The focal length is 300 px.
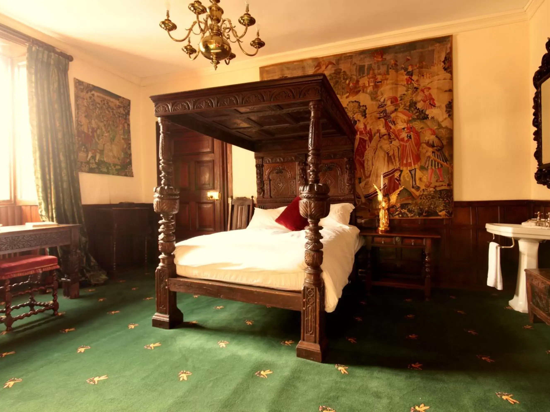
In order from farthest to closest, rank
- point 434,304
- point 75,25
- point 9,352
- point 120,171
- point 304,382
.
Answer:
1. point 120,171
2. point 75,25
3. point 434,304
4. point 9,352
5. point 304,382

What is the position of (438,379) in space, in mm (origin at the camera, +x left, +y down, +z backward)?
(-1115, 1188, -2056)

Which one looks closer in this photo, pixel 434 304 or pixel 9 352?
pixel 9 352

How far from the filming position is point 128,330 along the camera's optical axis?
291cm

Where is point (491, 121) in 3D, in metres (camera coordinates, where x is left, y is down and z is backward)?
(-2.94, -1.15, -4.10)

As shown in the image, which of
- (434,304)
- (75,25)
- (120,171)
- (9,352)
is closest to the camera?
(9,352)

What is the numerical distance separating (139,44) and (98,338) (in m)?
4.29

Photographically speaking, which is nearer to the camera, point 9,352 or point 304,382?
point 304,382

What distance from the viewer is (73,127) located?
15.6 feet

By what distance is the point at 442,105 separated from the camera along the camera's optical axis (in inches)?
169

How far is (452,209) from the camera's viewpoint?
425cm

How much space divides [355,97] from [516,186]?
8.31 ft

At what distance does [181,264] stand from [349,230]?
6.77 ft

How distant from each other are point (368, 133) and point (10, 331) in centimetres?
490

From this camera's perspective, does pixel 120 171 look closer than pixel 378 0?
No

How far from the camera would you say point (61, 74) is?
15.1ft

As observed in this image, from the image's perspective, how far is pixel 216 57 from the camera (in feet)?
8.90

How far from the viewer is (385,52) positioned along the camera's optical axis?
455 centimetres

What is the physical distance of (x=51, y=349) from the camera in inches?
101

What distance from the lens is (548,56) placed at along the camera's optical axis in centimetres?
343

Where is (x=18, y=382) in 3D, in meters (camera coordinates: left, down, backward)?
(1.76, 1.22, -2.09)

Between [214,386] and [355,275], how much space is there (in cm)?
283

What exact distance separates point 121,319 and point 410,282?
3504mm
